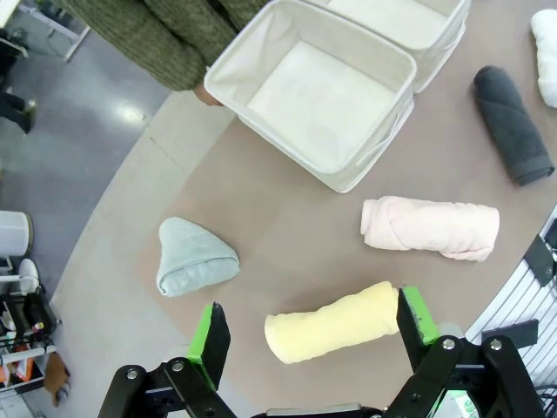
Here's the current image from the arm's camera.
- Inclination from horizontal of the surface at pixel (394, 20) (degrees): 1°
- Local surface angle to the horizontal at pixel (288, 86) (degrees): 2°
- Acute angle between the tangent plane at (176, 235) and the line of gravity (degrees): 26°
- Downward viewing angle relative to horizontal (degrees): 72°
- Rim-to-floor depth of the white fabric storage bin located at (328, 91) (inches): 5.3 inches
